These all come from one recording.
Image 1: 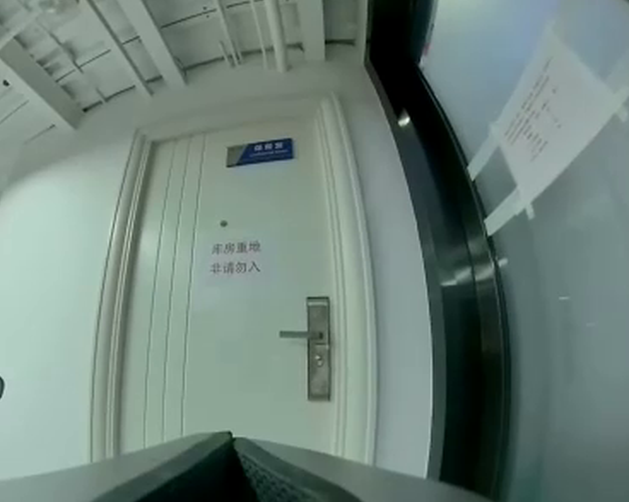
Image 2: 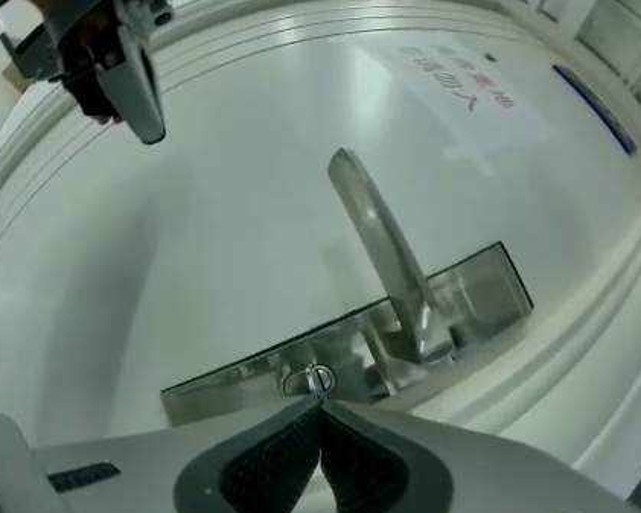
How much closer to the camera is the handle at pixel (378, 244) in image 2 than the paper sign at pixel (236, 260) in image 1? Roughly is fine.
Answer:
0.81 m
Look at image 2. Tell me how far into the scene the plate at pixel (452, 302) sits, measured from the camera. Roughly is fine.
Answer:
0.17 m
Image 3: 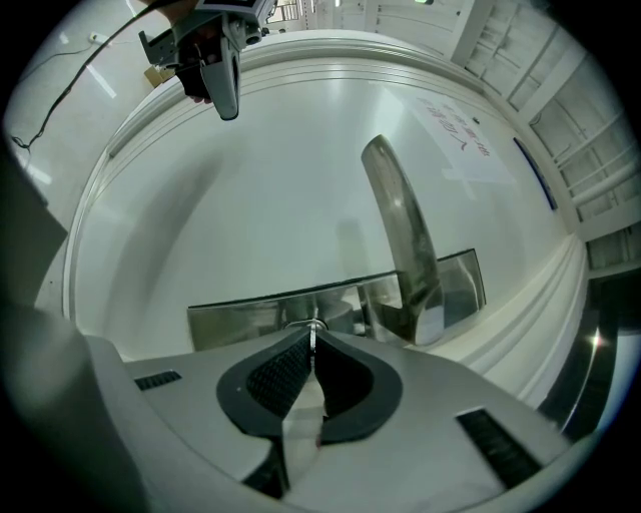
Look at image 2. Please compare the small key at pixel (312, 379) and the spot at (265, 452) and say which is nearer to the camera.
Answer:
the spot at (265, 452)
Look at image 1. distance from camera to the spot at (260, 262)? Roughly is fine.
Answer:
0.94 m
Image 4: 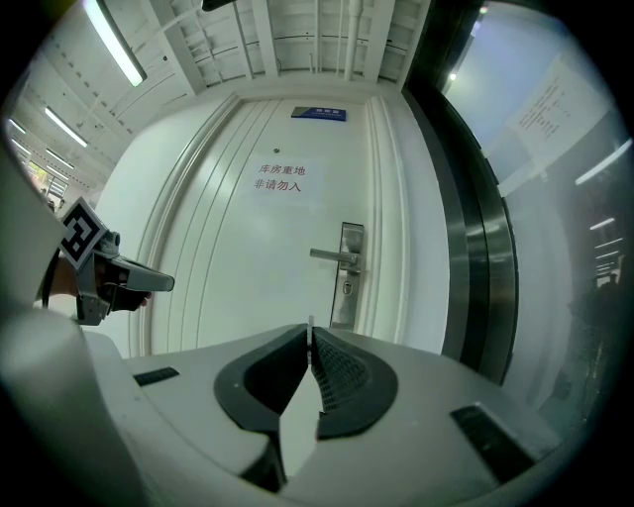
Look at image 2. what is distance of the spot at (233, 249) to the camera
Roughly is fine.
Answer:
0.20 m
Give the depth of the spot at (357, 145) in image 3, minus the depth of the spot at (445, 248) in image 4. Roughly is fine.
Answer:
-0.28 m
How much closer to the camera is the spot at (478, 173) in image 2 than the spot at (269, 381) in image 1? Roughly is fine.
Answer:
0.54 m
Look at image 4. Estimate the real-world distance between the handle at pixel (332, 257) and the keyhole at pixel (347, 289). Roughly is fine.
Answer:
0.12 m
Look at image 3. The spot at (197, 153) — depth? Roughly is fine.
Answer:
0.19 m
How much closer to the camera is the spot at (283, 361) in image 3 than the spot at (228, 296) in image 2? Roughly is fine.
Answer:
0.12 m
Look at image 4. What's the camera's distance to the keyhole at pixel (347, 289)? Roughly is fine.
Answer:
0.44 m
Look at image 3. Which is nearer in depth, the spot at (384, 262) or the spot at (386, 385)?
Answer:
the spot at (386, 385)
